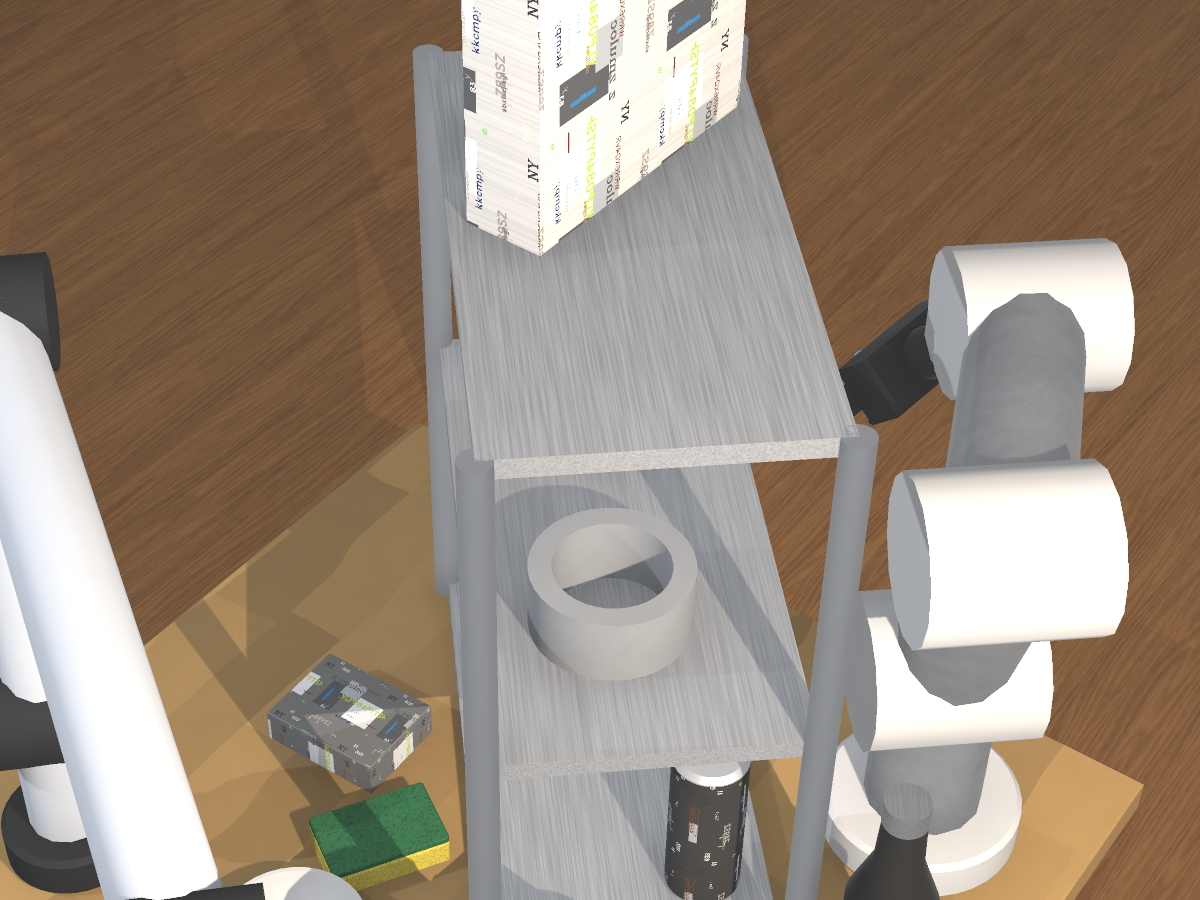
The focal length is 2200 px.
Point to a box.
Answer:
[350, 722]

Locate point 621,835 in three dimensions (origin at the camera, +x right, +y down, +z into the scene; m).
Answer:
(0.015, 0.276, 1.572)

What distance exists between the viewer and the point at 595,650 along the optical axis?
1.341m

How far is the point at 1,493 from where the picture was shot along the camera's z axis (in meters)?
1.246

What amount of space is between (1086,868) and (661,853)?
0.307 metres

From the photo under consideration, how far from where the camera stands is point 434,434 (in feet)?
5.440

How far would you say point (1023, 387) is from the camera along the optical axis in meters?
1.418

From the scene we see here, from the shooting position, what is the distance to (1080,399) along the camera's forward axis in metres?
1.454

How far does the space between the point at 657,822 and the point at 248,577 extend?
0.418 metres

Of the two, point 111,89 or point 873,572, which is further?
point 111,89

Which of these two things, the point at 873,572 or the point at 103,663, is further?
the point at 873,572

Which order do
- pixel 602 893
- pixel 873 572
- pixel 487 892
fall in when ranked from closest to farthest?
pixel 487 892 → pixel 602 893 → pixel 873 572

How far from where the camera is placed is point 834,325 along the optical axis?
10.148 ft

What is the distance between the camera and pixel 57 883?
1529mm

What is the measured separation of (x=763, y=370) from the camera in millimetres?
1205

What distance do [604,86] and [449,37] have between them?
246.7 cm

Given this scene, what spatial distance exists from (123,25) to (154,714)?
2722 mm

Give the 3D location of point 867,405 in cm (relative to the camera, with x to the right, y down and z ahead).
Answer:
(20.7, -3.4, 170.0)
